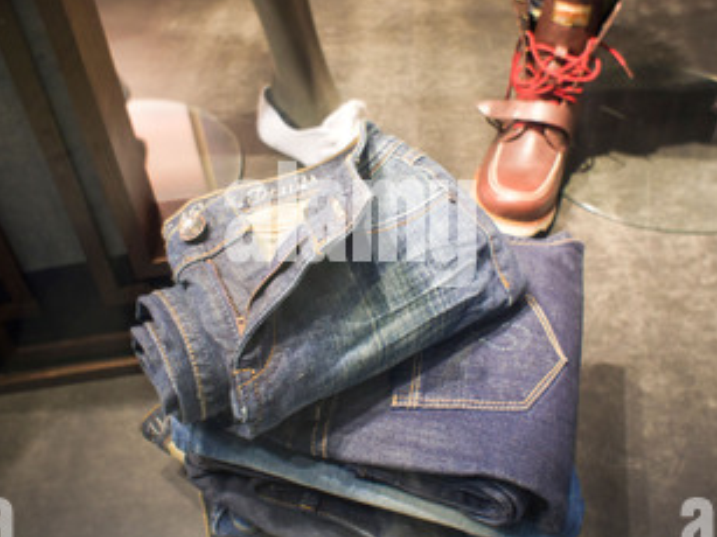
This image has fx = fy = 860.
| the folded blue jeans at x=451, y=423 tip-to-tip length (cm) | 33 |
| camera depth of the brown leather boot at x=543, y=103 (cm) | 100 |
